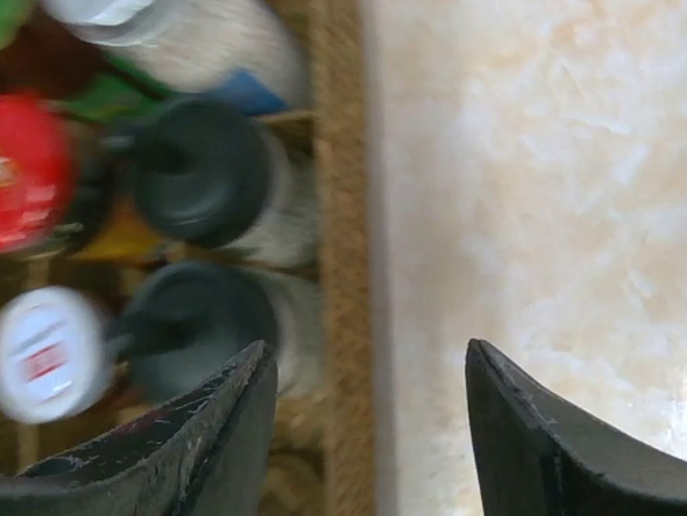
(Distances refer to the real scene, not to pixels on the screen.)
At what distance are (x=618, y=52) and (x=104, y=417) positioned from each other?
0.345 meters

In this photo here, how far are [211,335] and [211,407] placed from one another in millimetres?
138

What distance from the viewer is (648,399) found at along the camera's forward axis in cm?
27.2

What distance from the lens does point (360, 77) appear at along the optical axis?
333mm

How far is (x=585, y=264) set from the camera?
0.291 metres

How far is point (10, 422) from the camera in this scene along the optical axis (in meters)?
0.376

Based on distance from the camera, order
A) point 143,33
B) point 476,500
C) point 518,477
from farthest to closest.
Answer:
point 476,500 > point 143,33 > point 518,477

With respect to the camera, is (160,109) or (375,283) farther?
(375,283)

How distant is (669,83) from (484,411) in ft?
0.809

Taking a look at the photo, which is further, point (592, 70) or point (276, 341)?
point (592, 70)

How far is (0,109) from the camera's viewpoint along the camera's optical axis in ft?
0.815

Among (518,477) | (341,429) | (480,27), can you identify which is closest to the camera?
(518,477)

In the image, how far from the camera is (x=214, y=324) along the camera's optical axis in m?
0.233

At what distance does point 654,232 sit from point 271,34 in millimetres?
210

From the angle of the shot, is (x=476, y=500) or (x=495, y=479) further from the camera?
(x=476, y=500)

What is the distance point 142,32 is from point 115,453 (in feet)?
0.628

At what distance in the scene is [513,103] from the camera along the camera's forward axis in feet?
1.035

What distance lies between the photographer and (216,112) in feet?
0.803

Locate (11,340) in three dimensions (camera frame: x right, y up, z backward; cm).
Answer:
(-15.5, -3.9, -28.6)

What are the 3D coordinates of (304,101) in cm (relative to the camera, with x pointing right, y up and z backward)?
(-2.0, 8.4, -32.2)

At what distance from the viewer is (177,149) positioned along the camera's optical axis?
0.799ft

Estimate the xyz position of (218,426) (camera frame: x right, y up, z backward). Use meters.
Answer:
(-0.020, -0.027, -0.097)

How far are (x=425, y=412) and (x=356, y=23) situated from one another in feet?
0.716
